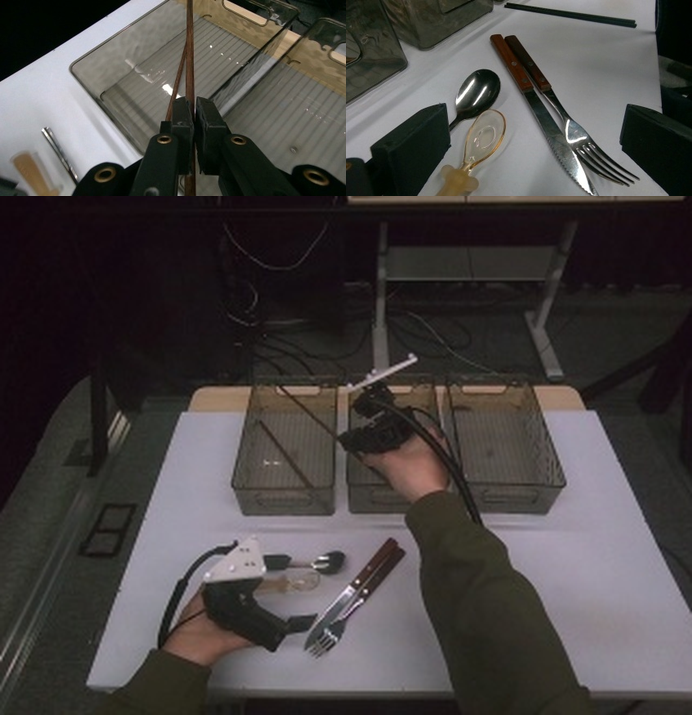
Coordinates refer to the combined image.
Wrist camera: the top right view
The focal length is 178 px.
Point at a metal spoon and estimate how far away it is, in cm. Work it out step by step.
Location: (479, 89)
Endpoints: (459, 88), (483, 111)
Size in the image = √((483 - 459)² + (111 - 88)²) = 33 px
Real size ≈ 3.2 cm
Distance = focal length · real size / size in the image = 178 · 3.2 / 33 = 17.3 cm
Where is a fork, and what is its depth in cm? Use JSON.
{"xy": [580, 138], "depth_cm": 15.4}
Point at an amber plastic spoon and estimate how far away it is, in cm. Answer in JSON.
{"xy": [482, 136], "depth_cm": 14.7}
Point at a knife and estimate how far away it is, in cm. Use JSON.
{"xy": [538, 110], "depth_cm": 16.6}
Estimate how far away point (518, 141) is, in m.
0.149
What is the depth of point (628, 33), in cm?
29.7
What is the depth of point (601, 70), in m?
0.225
